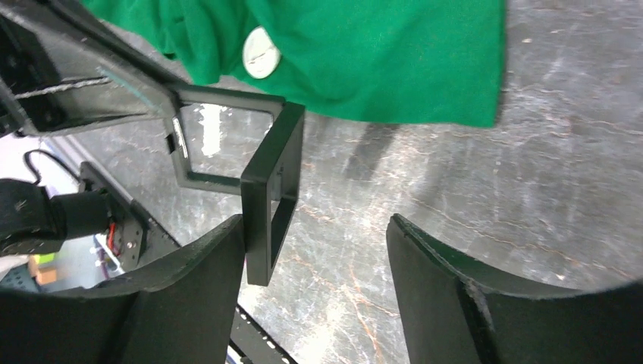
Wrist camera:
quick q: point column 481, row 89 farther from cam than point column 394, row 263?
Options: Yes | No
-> Yes
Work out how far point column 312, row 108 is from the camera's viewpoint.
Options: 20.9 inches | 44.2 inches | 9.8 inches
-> 9.8 inches
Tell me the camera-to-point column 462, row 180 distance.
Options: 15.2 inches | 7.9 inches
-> 7.9 inches
